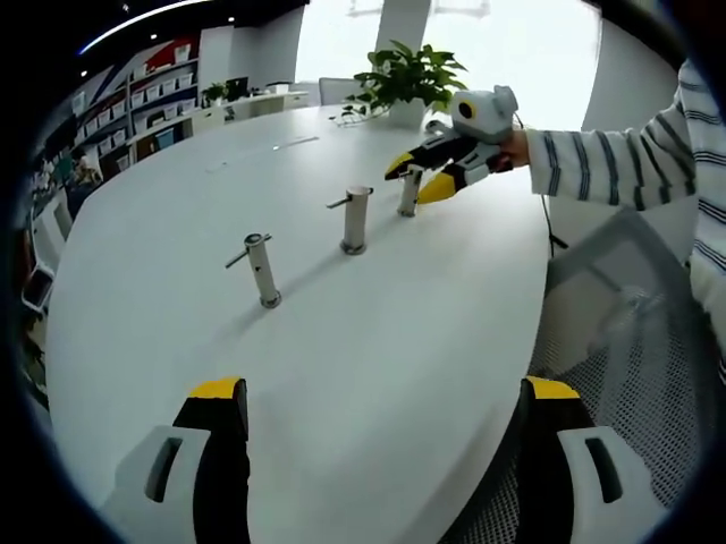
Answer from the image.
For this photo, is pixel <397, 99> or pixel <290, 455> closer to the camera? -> pixel <290, 455>
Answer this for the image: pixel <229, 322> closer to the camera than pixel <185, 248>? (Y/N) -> Y.
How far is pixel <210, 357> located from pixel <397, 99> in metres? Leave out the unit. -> 0.923
